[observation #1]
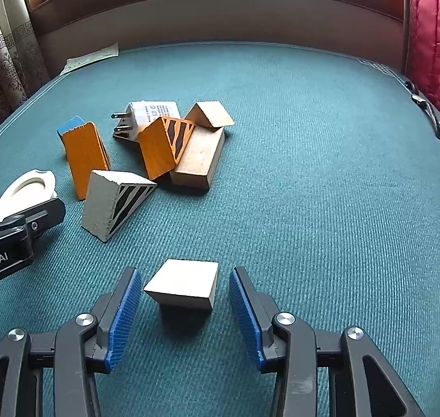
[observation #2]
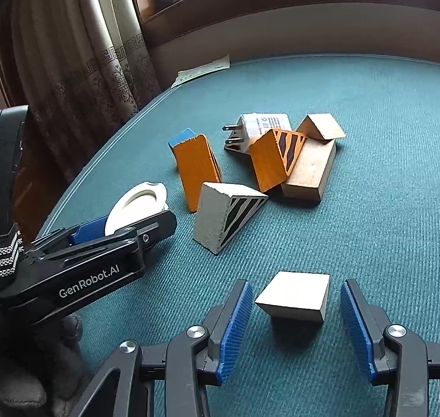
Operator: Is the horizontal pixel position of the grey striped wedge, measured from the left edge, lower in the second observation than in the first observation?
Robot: no
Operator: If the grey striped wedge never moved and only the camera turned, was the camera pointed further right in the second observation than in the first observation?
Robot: no
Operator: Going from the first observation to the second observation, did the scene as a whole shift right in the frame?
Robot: yes
